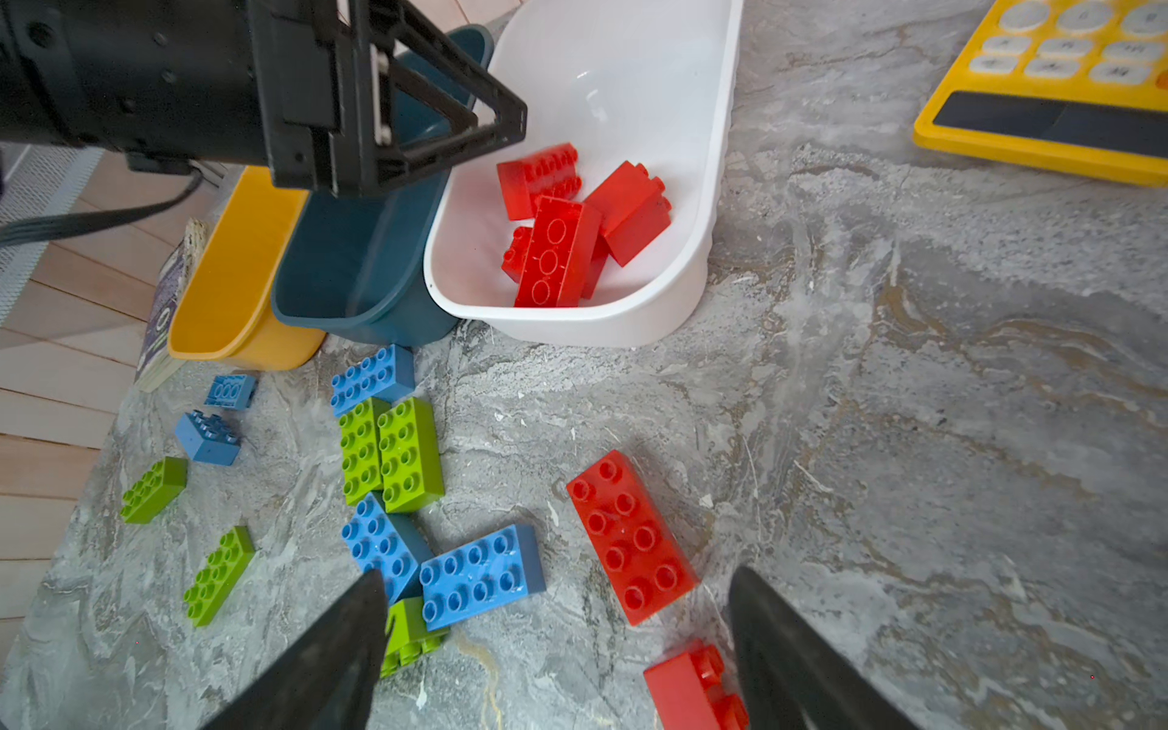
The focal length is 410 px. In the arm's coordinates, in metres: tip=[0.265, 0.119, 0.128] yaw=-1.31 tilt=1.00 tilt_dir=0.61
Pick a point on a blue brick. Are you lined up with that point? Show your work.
Blue brick: at (488, 573)
Where the gripper would land if lowered vertically: (658, 576)
Gap right in the picture: about -0.088 m
Gap up in the picture: about 0.001 m
Picture right, in the arm's axes = (cos(yaw), sin(yaw)) = (cos(-1.31), sin(-1.31)) = (0.258, -0.966)
Picture up, in the arm's axes = (-sin(yaw), cos(yaw)) = (0.966, 0.258)
Move = gap right * picture right + gap up * picture up = -0.088 * (0.258, -0.966) + 0.001 * (0.966, 0.258) = (-0.022, 0.085) m
New position = tip + move = (0.265, 0.119) + (-0.022, 0.085) = (0.243, 0.204) m
Distance to move = sqrt((-0.022)^2 + 0.085^2) = 0.088 m
Lined up (within 0.02 m)? 0.088 >= 0.02, so no
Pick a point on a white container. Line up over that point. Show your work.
White container: at (618, 72)
Where the gripper would land if lowered vertically: (658, 576)
Gap right in the picture: about 0.005 m (measured parallel to the ground, though from here the point appears left of the landing spot)
Gap up in the picture: about 0.322 m
Picture right, in the arm's axes = (cos(yaw), sin(yaw)) = (cos(-1.31), sin(-1.31)) = (0.258, -0.966)
Picture up, in the arm's axes = (-sin(yaw), cos(yaw)) = (0.966, 0.258)
Move = gap right * picture right + gap up * picture up = 0.005 * (0.258, -0.966) + 0.322 * (0.966, 0.258) = (0.312, 0.078) m
New position = tip + move = (0.265, 0.119) + (0.312, 0.078) = (0.577, 0.197) m
Distance to move = sqrt(0.312^2 + 0.078^2) = 0.322 m
Lined up before the move (within 0.02 m)? 0.322 >= 0.02, so no
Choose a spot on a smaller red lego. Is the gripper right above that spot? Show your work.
Smaller red lego: at (537, 176)
Where the gripper would land if lowered vertically: (658, 576)
Gap right in the picture: about -0.042 m
Gap up in the picture: about 0.206 m
Picture right, in the arm's axes = (cos(yaw), sin(yaw)) = (cos(-1.31), sin(-1.31)) = (0.258, -0.966)
Picture up, in the arm's axes = (-sin(yaw), cos(yaw)) = (0.966, 0.258)
Move = gap right * picture right + gap up * picture up = -0.042 * (0.258, -0.966) + 0.206 * (0.966, 0.258) = (0.188, 0.094) m
New position = tip + move = (0.265, 0.119) + (0.188, 0.094) = (0.453, 0.213) m
Distance to move = sqrt(0.188^2 + 0.094^2) = 0.210 m
Lined up (within 0.02 m)? 0.210 >= 0.02, so no
